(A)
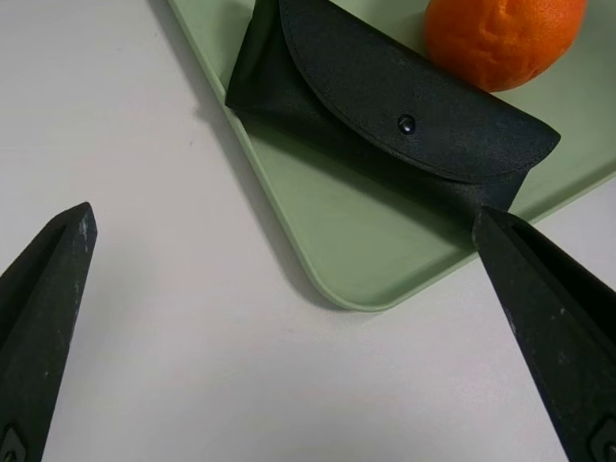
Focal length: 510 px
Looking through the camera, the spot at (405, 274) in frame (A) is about 278 mm away.
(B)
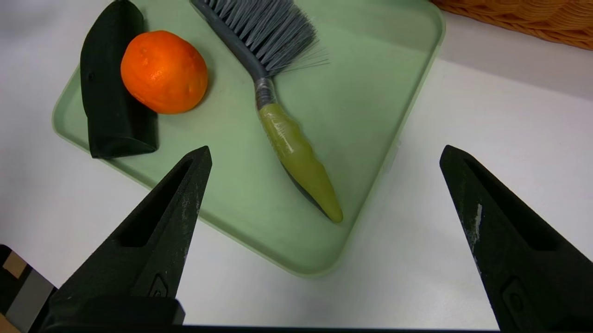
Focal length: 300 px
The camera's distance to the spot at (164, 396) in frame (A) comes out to 224 mm.
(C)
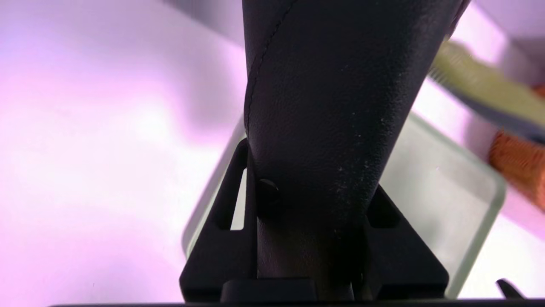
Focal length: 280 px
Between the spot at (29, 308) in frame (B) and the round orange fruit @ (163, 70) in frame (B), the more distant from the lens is the spot at (29, 308) in frame (B).
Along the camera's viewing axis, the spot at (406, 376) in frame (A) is 268 mm out.
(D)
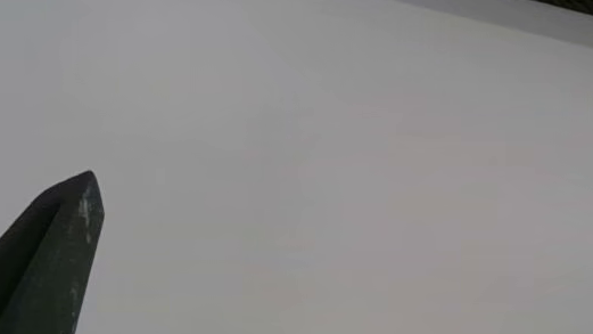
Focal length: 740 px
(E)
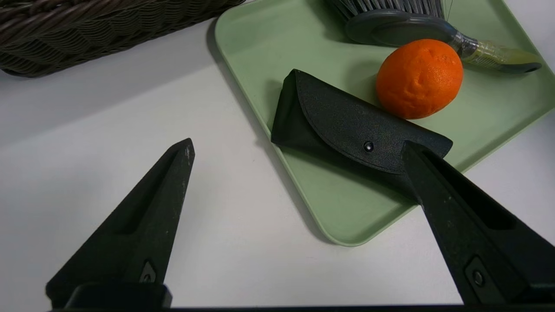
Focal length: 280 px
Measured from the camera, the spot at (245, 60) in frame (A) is 251 mm away.
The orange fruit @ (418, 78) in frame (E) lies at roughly 246 mm from the camera.
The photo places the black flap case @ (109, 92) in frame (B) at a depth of 301 mm.
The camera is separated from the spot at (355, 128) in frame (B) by 270 mm.
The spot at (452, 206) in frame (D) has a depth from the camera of 289 mm.
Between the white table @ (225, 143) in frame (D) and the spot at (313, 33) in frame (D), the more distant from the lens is the spot at (313, 33) in frame (D).
